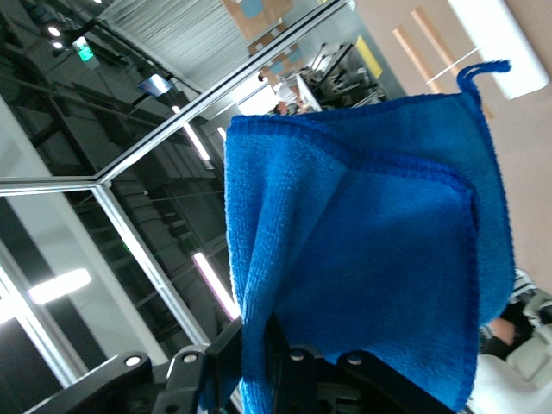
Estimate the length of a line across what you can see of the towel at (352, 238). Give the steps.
Actual size: about 12.8 cm
Edge pixels: (228, 242), (509, 235)
Apparent size = sqrt((509 - 228)^2 + (242 - 235)^2) = 281 px
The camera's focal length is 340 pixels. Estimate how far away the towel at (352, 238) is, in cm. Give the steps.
Distance from the camera = focal length * actual size / apparent size = 340 * 12.8 / 281 = 15.5 cm
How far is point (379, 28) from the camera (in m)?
1.02
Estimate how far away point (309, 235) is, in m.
0.14
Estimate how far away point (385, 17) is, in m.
0.93
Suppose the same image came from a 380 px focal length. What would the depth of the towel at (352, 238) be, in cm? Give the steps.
Distance from the camera = focal length * actual size / apparent size = 380 * 12.8 / 281 = 17.3 cm
